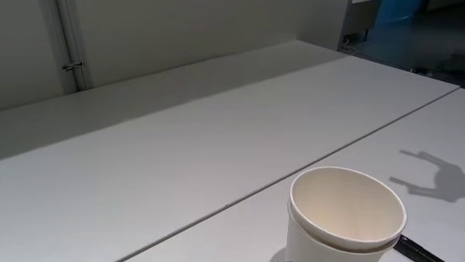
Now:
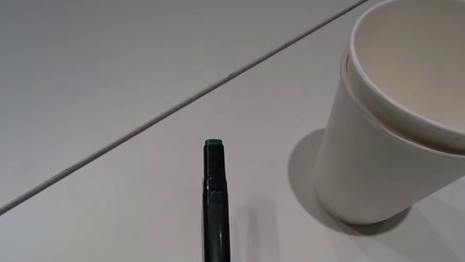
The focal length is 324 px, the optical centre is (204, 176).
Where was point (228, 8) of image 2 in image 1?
[223, 164]
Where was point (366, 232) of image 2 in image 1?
out of view
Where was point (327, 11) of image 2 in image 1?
[295, 167]
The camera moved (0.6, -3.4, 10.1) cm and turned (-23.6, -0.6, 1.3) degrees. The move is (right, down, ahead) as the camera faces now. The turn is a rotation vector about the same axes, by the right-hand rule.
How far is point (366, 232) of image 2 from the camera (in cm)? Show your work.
Match in image 1: out of view, so can't triangulate
Estimated depth ≈ 24.8 cm
